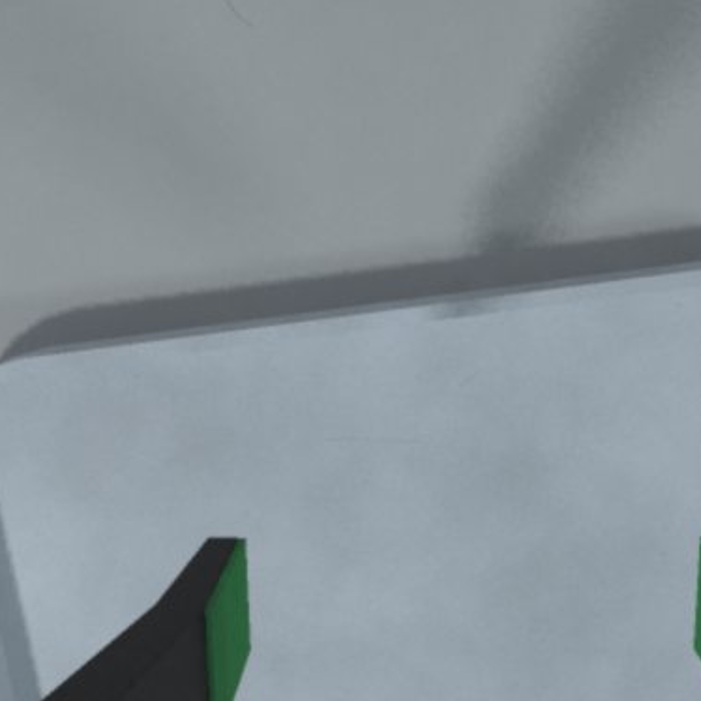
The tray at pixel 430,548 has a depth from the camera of 201 mm.
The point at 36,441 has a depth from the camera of 199 mm.
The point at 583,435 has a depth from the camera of 194 mm.
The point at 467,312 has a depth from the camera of 177 mm.
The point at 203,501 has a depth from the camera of 201 mm.
